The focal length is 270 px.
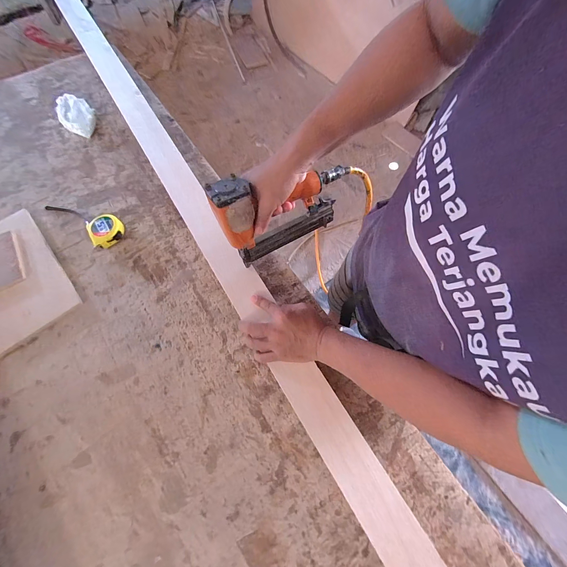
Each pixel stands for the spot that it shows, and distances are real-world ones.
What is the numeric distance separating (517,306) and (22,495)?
70.5 cm

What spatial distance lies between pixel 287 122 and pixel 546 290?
222.5cm

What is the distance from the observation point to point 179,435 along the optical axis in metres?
0.471

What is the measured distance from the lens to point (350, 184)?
5.730 feet

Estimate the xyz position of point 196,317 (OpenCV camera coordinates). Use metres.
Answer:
(-0.175, 0.069, 0.551)

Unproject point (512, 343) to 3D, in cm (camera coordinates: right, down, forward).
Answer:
(17.4, 4.5, 20.6)

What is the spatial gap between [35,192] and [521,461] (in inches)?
38.57

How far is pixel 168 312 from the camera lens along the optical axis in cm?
55.3

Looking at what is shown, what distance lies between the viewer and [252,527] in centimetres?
42.7

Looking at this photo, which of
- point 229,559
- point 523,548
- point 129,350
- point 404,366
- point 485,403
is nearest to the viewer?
point 485,403

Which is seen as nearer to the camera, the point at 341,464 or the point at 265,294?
the point at 341,464

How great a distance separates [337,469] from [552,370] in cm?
34.0

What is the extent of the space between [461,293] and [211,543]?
50.6cm

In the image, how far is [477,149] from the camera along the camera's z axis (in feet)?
0.634

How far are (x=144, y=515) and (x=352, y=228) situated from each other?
1.562m

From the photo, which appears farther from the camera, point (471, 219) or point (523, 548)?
point (523, 548)

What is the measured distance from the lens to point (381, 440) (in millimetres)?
474

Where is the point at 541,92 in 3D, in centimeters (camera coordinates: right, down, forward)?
(14.4, -10.6, 15.2)

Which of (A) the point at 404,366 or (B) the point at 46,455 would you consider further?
(B) the point at 46,455

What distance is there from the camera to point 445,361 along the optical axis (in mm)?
290

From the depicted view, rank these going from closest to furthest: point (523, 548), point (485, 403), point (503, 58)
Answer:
point (503, 58) < point (485, 403) < point (523, 548)

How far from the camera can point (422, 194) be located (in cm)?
25.5

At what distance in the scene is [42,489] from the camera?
1.428 feet
